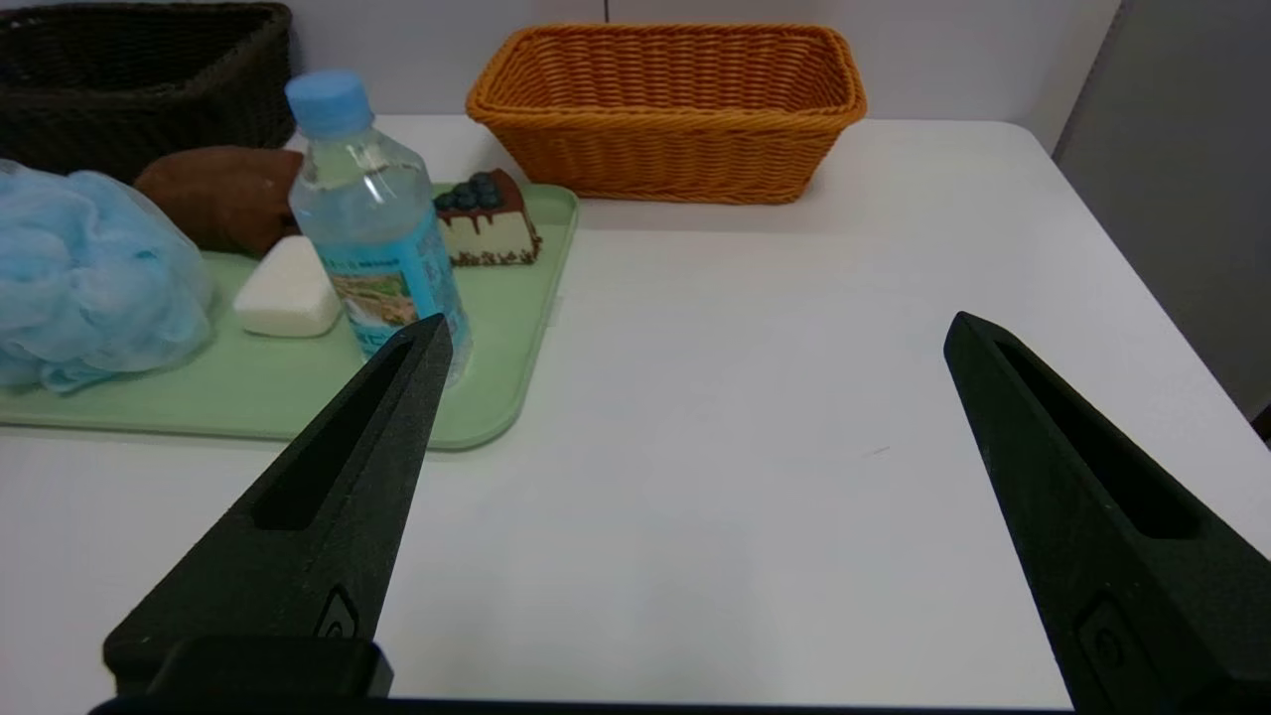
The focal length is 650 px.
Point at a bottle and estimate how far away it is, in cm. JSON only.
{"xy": [363, 210], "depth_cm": 29.6}
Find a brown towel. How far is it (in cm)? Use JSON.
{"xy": [218, 187], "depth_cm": 46.3}
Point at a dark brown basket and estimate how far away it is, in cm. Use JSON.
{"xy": [130, 56], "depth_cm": 63.4}
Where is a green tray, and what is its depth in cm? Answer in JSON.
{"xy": [258, 383], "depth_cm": 39.0}
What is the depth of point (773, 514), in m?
0.317
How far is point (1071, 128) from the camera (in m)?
0.657
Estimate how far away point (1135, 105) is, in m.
0.648
